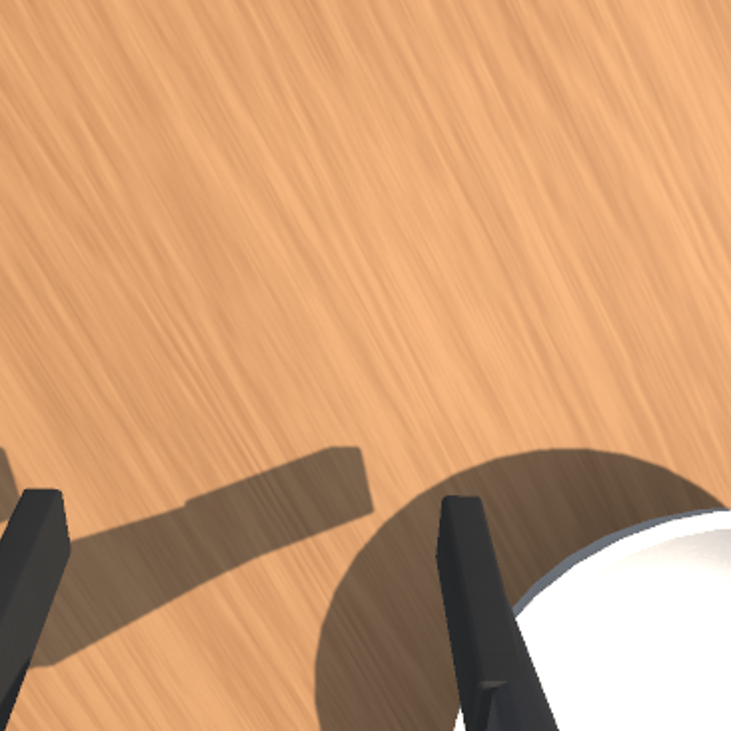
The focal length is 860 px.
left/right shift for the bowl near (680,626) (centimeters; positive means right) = +8
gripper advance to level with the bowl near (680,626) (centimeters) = 1
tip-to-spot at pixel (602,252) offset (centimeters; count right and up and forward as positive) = [+6, +4, +4]
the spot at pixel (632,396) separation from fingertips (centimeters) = 8
